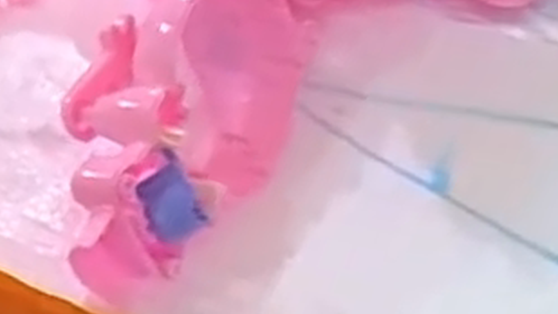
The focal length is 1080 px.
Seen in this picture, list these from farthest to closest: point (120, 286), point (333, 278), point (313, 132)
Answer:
1. point (313, 132)
2. point (333, 278)
3. point (120, 286)

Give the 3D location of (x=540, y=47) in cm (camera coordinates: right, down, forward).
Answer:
(8.4, -3.5, 35.3)

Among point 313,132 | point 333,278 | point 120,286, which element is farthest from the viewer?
point 313,132

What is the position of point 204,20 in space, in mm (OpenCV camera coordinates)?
(-19, -36, 283)

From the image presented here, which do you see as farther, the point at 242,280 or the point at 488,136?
the point at 488,136

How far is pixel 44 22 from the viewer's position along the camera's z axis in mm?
336

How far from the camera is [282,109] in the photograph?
315 mm

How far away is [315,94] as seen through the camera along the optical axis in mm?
324

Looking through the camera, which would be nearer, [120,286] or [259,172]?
[120,286]

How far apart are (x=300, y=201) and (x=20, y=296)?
3.28 inches

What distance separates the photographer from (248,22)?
0.29 meters

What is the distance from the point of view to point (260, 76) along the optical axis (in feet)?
1.00

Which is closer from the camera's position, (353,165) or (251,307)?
(251,307)

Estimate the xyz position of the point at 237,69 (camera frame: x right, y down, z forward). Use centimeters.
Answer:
(-1.2, -2.4, 30.0)

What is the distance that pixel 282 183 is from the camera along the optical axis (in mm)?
298

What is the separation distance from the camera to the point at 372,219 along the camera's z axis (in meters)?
0.30

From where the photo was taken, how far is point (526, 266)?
11.53 inches

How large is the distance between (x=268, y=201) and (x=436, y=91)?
0.07m

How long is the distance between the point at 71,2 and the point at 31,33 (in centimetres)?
1.8

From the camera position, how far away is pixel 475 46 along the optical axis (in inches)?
13.85

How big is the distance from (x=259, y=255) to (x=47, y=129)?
0.240ft

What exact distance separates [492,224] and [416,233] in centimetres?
2.2

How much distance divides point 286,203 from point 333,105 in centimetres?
4.2
